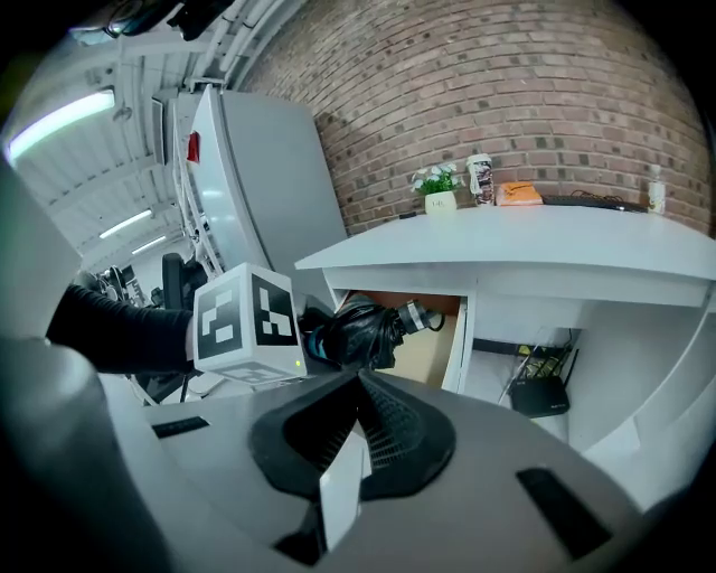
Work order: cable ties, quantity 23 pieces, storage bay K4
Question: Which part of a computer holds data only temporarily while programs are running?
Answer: RAM

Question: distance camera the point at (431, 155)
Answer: 55.3 centimeters.

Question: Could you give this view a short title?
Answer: Open drawer at a desk

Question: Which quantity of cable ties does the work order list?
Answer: 23 pieces

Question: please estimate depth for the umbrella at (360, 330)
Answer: 19.9 centimeters.

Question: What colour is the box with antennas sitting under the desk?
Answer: Black

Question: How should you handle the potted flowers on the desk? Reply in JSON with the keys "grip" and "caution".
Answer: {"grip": "hold the pot gently around its sides", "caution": "keep it upright and avoid crushing the flowers"}

